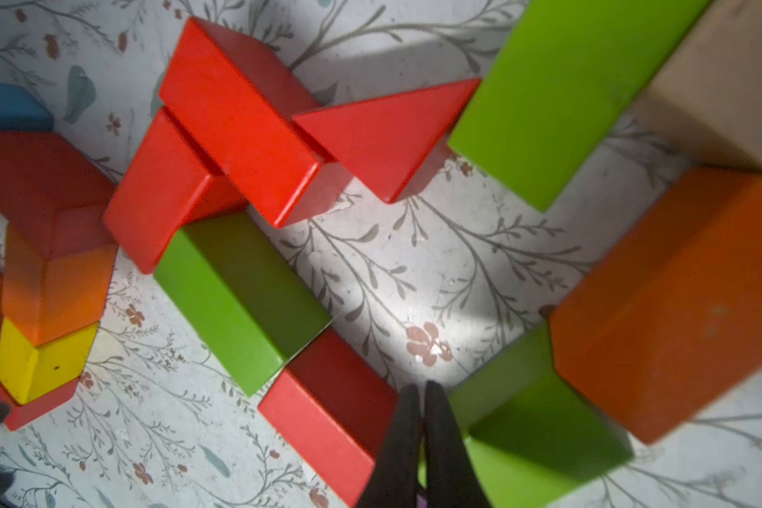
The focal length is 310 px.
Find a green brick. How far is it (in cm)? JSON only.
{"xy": [251, 309], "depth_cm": 11.5}
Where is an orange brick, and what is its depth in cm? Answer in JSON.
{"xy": [736, 269], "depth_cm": 6.5}
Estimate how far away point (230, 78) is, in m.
0.09
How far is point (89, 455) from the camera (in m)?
0.24
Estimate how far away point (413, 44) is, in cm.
10.3
